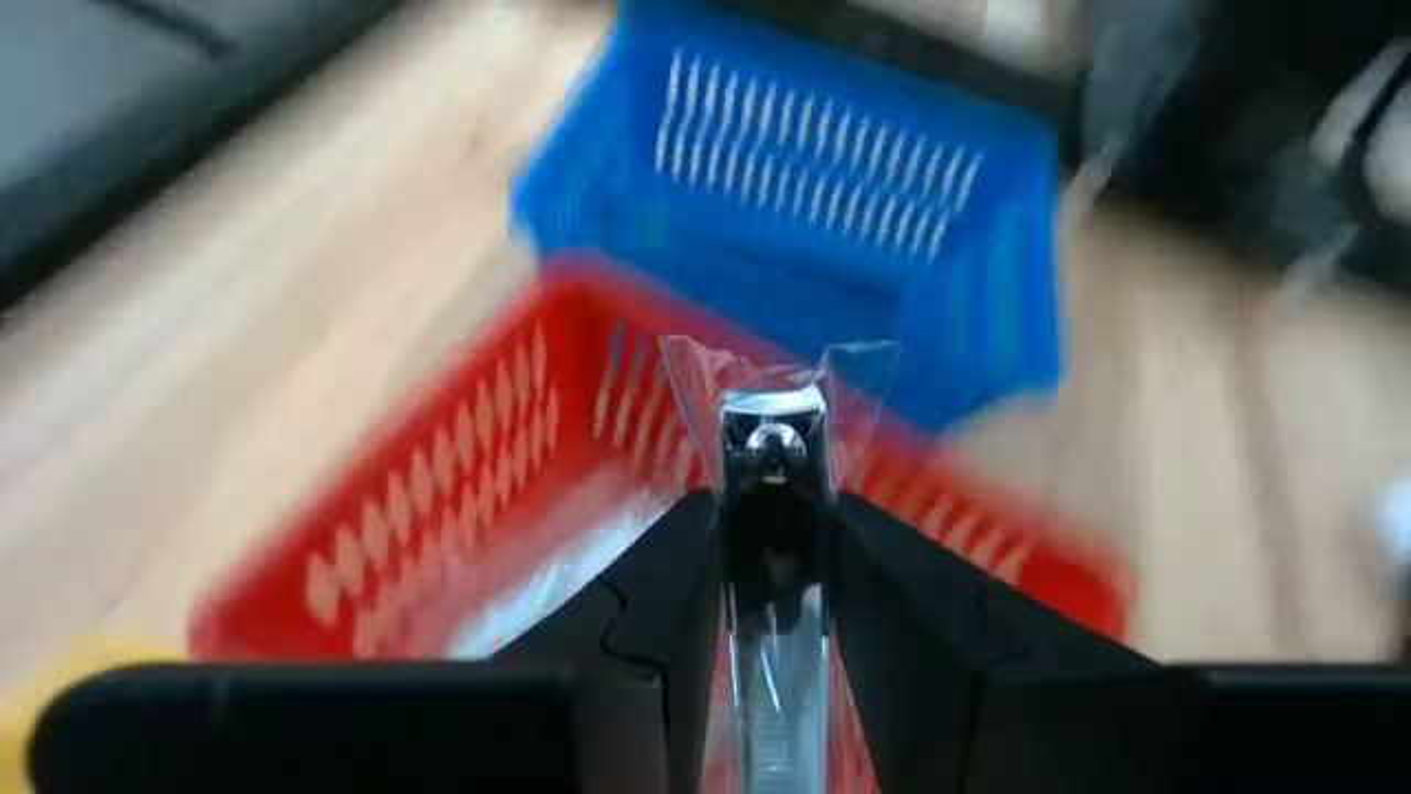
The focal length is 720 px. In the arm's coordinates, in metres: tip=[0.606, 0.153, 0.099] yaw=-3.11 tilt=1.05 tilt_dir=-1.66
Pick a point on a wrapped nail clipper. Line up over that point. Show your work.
Wrapped nail clipper: pixel (770, 477)
Going straight down, the gripper lands at: (777, 527)
Error right in the picture ~ -0.006 m
Error up in the picture ~ -0.003 m
Picture right, in the arm's axes = (cos(yaw), sin(yaw)) = (cos(-3.11), sin(-3.11)) = (-1.000, -0.032)
Picture up, in the arm's axes = (-sin(yaw), cos(yaw)) = (0.032, -1.000)
Move = error right * picture right + error up * picture up = -0.006 * (-1.000, -0.032) + (-0.003) * (0.032, -1.000) = (0.006, 0.003) m
Goal = tip + move = (0.606, 0.153) + (0.006, 0.003) = (0.612, 0.156) m
Length of the move = sqrt(0.006**2 + 0.003**2) = 0.007 m
Already lined up (within 0.02 m)? 0.007 < 0.02, so yes
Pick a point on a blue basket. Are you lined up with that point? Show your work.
Blue basket: pixel (796, 188)
Going straight down, the gripper lands at: (777, 527)
Error right in the picture ~ 0.033 m
Error up in the picture ~ 0.179 m
Picture right, in the arm's axes = (cos(yaw), sin(yaw)) = (cos(-3.11), sin(-3.11)) = (-1.000, -0.032)
Picture up, in the arm's axes = (-sin(yaw), cos(yaw)) = (0.032, -1.000)
Move = error right * picture right + error up * picture up = 0.033 * (-1.000, -0.032) + 0.179 * (0.032, -1.000) = (-0.027, -0.180) m
Goal = tip + move = (0.606, 0.153) + (-0.027, -0.180) = (0.579, -0.027) m
Length of the move = sqrt((-0.027)**2 + (-0.180)**2) = 0.182 m
Lined up (within 0.02 m)? 0.182 >= 0.02, so no
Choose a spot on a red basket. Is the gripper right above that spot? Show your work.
Red basket: pixel (477, 497)
Going straight down, the gripper lands at: (777, 527)
Error right in the picture ~ -0.056 m
Error up in the picture ~ 0.039 m
Picture right, in the arm's axes = (cos(yaw), sin(yaw)) = (cos(-3.11), sin(-3.11)) = (-1.000, -0.032)
Picture up, in the arm's axes = (-sin(yaw), cos(yaw)) = (0.032, -1.000)
Move = error right * picture right + error up * picture up = -0.056 * (-1.000, -0.032) + 0.039 * (0.032, -1.000) = (0.057, -0.037) m
Goal = tip + move = (0.606, 0.153) + (0.057, -0.037) = (0.663, 0.116) m
Length of the move = sqrt(0.057**2 + (-0.037)**2) = 0.068 m
Lined up (within 0.02 m)? 0.068 >= 0.02, so no
